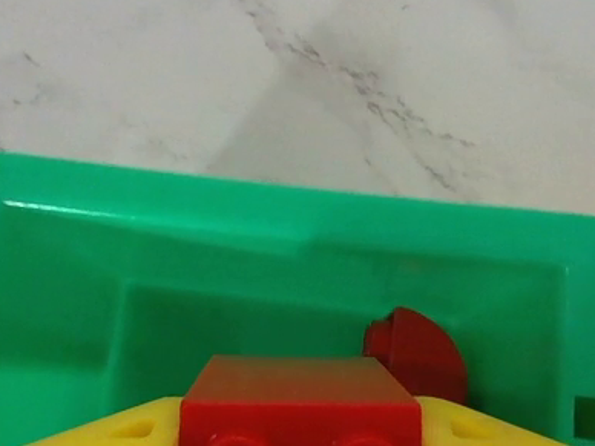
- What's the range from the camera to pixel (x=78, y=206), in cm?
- 11 centimetres.
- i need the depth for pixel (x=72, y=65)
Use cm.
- 20 centimetres.
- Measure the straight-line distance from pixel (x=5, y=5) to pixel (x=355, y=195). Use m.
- 0.17 metres.
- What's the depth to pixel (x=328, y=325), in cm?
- 18 centimetres.
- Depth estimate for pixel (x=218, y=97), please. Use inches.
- 8 inches.
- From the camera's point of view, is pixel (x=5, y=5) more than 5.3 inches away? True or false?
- True.
